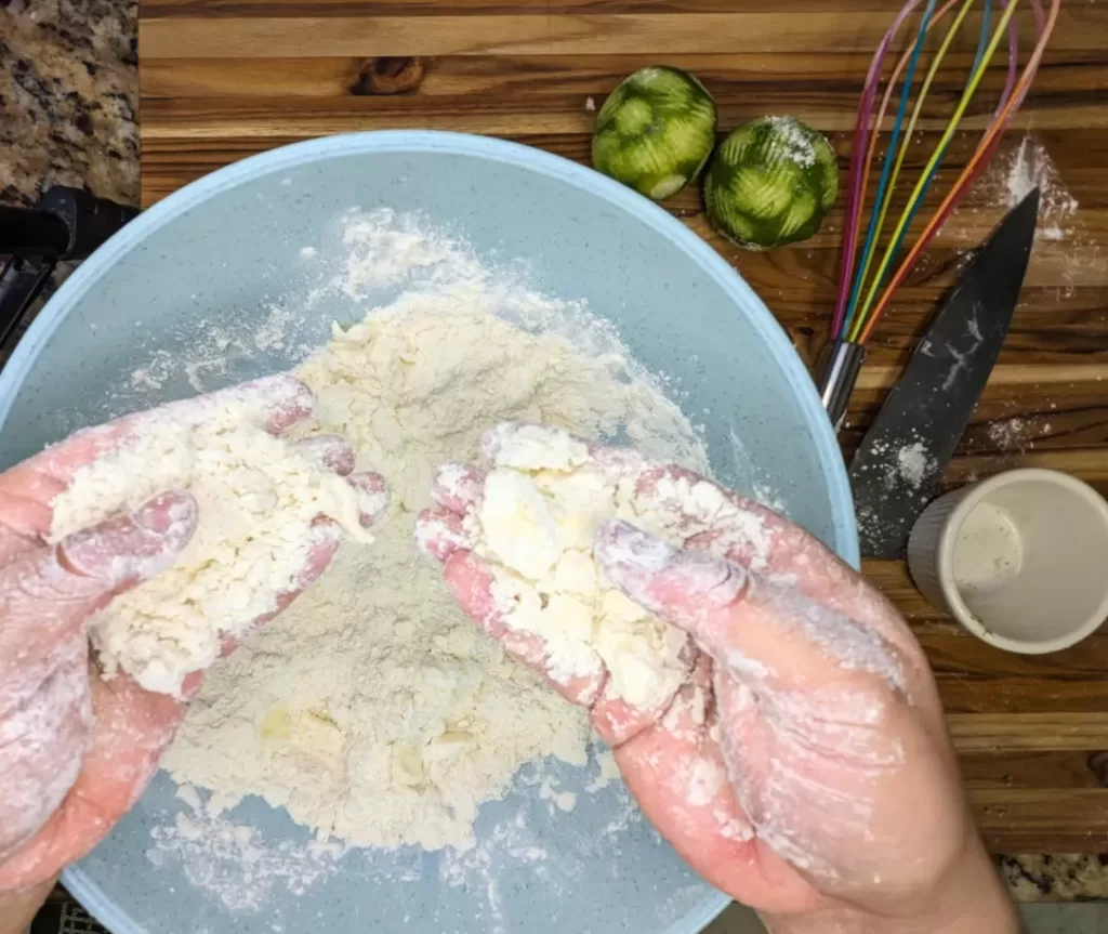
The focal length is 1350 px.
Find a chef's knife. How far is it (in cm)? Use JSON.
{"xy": [939, 387], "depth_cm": 51.7}
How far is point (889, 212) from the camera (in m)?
0.53
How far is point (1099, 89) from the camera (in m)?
0.53
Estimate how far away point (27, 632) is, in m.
0.39
